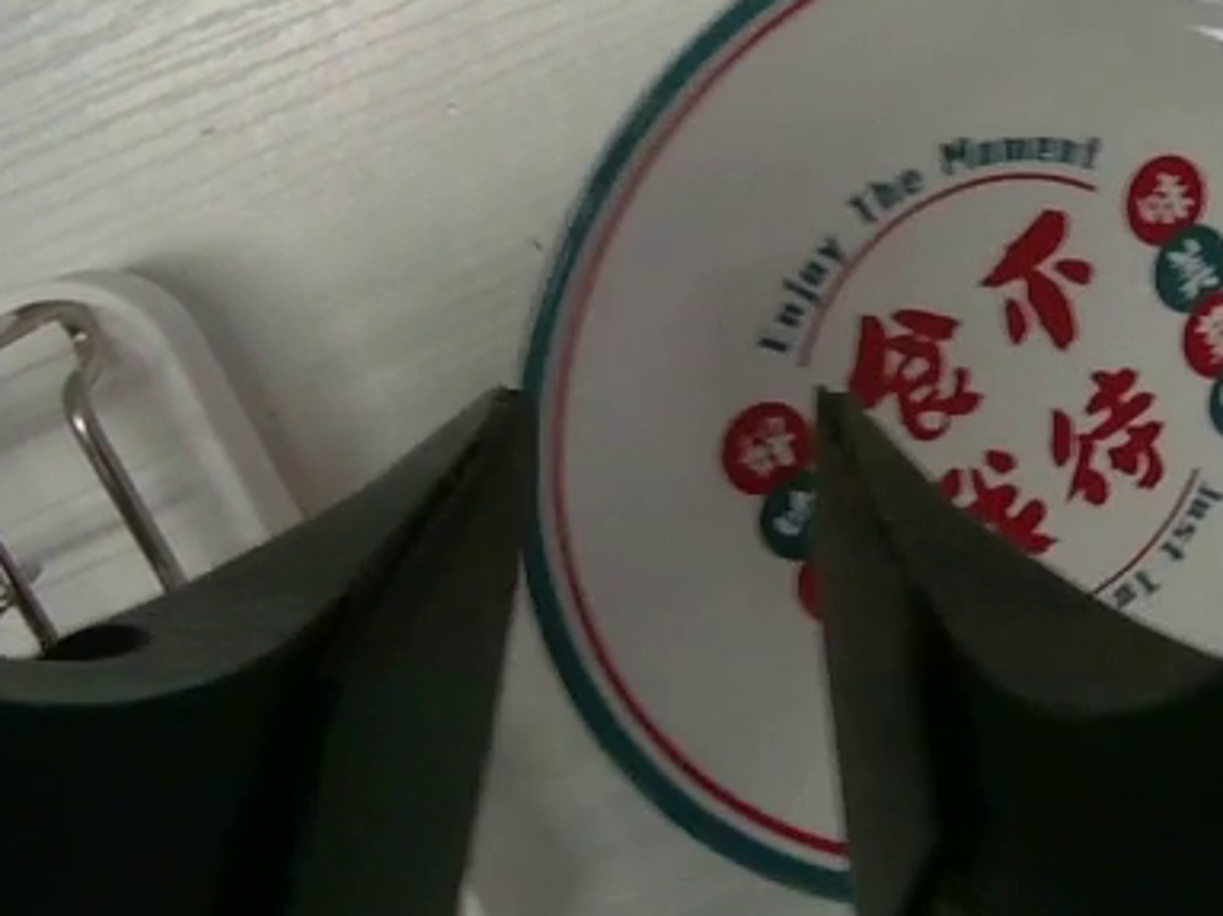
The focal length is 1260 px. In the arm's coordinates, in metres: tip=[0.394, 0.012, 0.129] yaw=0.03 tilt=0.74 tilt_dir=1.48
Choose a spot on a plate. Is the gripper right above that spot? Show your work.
Plate: at (1064, 170)
Going straight down, the gripper lands at: (632, 279)
Error right in the picture ≈ 0.092 m
Error up in the picture ≈ 0.024 m
Picture right, in the arm's axes = (cos(yaw), sin(yaw)) = (cos(0.03), sin(0.03)) = (1.000, 0.030)
Picture up, in the arm's axes = (-sin(yaw), cos(yaw)) = (-0.030, 1.000)
Move = error right × picture right + error up × picture up = 0.092 × (1.000, 0.030) + 0.024 × (-0.030, 1.000) = (0.091, 0.027) m
Target = tip + move = (0.394, 0.012) + (0.091, 0.027) = (0.485, 0.039) m
Length of the move = √(0.091² + 0.027²) = 0.095 m
Lined up (within 0.02 m)? 0.095 ≥ 0.02, so no
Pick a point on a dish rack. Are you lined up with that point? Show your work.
Dish rack: at (59, 458)
Going straight down, the gripper lands at: (632, 279)
Error right in the picture ≈ -0.113 m
Error up in the picture ≈ -0.033 m
Picture right, in the arm's axes = (cos(yaw), sin(yaw)) = (cos(0.03), sin(0.03)) = (1.000, 0.030)
Picture up, in the arm's axes = (-sin(yaw), cos(yaw)) = (-0.030, 1.000)
Move = error right × picture right + error up × picture up = -0.113 × (1.000, 0.030) + (-0.033) × (-0.030, 1.000) = (-0.112, -0.036) m
Target = tip + move = (0.394, 0.012) + (-0.112, -0.036) = (0.282, -0.024) m
Length of the move = √((-0.112)² + (-0.036)²) = 0.118 m
Lined up (within 0.02 m)? 0.118 ≥ 0.02, so no
